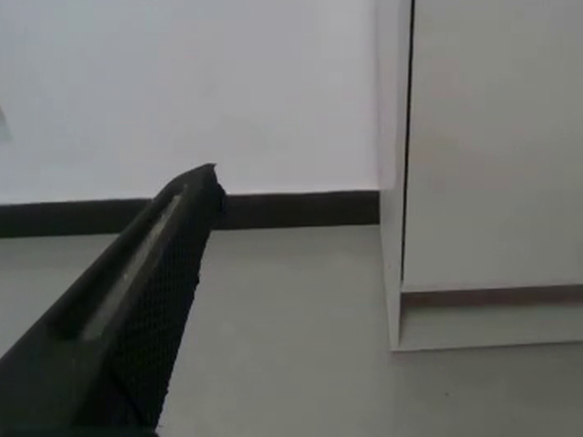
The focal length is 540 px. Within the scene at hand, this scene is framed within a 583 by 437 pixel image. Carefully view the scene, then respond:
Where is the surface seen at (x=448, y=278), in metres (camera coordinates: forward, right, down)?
(0.655, 0.200, 0.076)

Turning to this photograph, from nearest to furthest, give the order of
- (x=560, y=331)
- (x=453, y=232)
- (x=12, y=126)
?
(x=453, y=232)
(x=560, y=331)
(x=12, y=126)

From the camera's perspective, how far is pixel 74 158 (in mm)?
927

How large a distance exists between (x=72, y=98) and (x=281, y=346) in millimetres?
491

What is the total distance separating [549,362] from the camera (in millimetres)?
739

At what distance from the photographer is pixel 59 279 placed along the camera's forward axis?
0.963m

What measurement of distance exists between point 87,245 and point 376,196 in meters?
0.522

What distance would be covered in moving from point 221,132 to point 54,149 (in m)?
0.269

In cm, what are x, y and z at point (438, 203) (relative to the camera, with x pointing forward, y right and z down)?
(57.4, 16.4, -1.7)

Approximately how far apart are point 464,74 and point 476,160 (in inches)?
4.08

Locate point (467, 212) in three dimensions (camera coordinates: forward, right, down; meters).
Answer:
(0.583, 0.202, -0.006)

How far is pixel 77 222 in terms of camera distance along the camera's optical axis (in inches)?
39.24

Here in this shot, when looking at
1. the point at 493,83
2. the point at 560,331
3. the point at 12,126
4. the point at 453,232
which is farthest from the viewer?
the point at 12,126

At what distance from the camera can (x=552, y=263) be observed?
634 mm

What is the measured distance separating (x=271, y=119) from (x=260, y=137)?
3.9cm

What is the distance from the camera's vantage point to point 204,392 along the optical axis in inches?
30.87

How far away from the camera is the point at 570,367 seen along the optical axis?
0.728m

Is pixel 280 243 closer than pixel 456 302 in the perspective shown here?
No

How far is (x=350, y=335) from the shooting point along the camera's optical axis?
0.814 meters

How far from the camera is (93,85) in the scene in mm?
839

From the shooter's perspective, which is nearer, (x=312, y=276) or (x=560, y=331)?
(x=560, y=331)

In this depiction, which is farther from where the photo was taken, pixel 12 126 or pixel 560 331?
pixel 12 126

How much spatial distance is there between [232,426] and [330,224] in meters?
0.382
